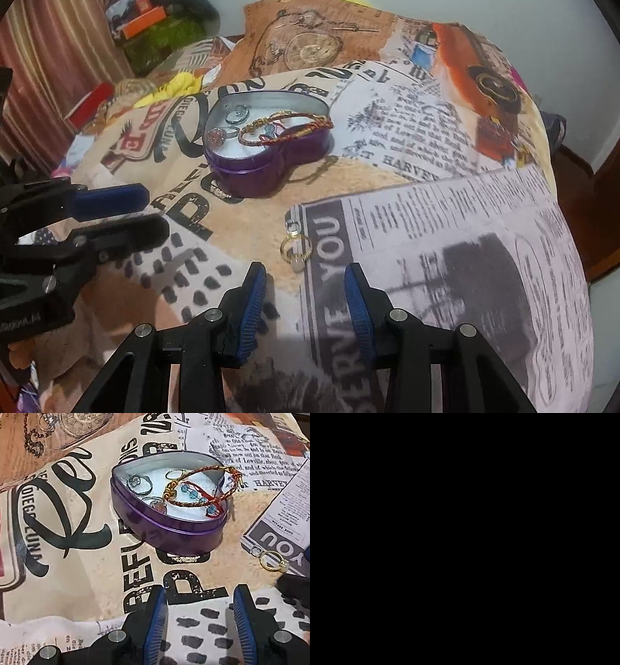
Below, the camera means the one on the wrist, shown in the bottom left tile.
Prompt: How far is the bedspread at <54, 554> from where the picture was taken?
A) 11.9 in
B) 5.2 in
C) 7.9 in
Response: C)

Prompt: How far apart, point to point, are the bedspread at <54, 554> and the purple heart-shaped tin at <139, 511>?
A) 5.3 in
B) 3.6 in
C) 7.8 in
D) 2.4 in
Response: B)

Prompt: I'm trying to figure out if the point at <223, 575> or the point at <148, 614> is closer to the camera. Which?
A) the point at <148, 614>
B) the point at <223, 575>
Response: A)

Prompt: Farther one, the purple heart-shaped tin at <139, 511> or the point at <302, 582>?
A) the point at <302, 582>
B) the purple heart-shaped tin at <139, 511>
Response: B)

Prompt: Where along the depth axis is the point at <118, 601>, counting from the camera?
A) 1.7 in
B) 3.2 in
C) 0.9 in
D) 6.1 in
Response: D)

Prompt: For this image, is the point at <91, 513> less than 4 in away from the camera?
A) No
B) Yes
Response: A)

